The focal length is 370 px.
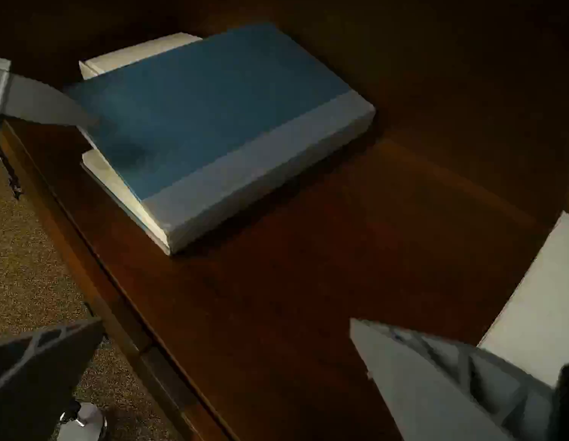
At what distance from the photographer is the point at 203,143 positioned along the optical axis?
0.283 metres

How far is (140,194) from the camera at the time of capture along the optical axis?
0.245m

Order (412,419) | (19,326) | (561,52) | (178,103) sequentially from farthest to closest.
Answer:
(19,326)
(178,103)
(561,52)
(412,419)

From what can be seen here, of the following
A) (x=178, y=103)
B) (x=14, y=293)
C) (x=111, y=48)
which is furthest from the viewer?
(x=14, y=293)

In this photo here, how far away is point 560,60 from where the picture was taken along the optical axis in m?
0.238

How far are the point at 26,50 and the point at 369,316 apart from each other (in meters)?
0.507

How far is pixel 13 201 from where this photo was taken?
4.543 feet

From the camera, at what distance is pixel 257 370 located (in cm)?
20.4

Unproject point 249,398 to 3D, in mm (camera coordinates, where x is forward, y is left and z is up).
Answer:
(194, 17, -96)

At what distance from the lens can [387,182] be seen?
0.328 m

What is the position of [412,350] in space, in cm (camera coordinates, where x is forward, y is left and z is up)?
(9.1, -3.2, -3.1)

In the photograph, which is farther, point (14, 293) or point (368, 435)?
point (14, 293)

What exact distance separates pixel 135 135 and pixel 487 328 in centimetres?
27.7

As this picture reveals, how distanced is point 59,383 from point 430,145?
0.345 meters

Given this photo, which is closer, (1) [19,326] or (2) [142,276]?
(2) [142,276]

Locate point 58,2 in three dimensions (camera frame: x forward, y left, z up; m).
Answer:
(0.413, 0.286, 0.288)

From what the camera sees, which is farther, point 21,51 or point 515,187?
point 21,51

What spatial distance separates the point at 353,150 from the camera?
0.359m

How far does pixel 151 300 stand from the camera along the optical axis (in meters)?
0.233

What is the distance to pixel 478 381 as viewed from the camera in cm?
8.2

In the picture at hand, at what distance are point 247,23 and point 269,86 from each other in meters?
0.146

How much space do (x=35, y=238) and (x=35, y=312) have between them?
13.64 inches

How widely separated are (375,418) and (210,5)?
0.490m
